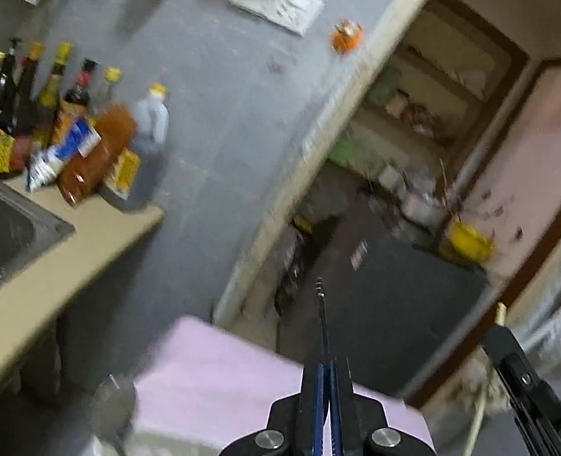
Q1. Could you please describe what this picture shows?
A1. This tilted, slightly blurry view shows a kitchen-like room with bottles and packets on a counter beside a sink, a grey wall, a pink tabletop, and an opening leading to cluttered shelves and a large dark box-shaped object, with black gripper parts in the foreground.

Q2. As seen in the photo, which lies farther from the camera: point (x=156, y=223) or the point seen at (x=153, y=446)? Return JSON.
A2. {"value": "point (x=156, y=223)"}

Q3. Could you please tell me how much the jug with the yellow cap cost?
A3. I'm sorry, but the photo doesn't show what the jug cost, so I can't tell.

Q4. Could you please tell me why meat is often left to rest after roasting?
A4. Resting lets the juices settle back through the meat, so less is lost when it is sliced.

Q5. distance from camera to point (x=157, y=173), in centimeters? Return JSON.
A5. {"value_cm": 71.7}

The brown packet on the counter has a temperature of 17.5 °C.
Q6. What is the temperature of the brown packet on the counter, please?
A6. The brown packet's temperature is 17.5 °C.

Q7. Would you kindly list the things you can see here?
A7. I can see bottles, a jug, a brown packet, a blue and white packet, a counter with a metal sink, a pink tabletop, a spoon-like utensil, a large dark box-shaped object, cluttered shelves, a yellow container and black gripper parts.

